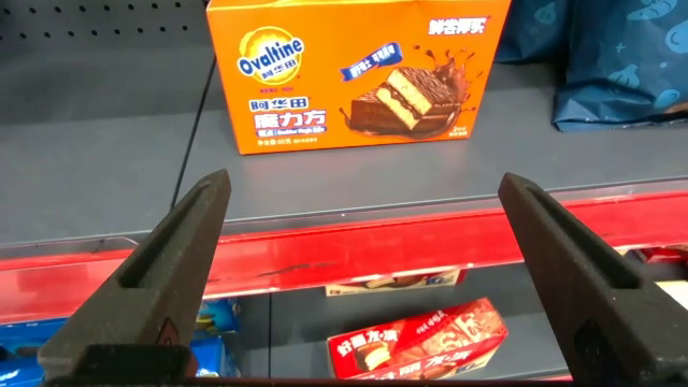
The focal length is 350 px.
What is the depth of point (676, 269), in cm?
62.4
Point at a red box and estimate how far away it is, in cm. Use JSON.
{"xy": [431, 345], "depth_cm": 47.3}
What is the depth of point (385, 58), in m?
0.23
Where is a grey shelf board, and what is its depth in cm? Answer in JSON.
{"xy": [314, 316], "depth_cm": 61.4}
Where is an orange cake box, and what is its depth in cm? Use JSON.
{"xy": [352, 73], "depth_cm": 23.3}
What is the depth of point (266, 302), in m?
0.63
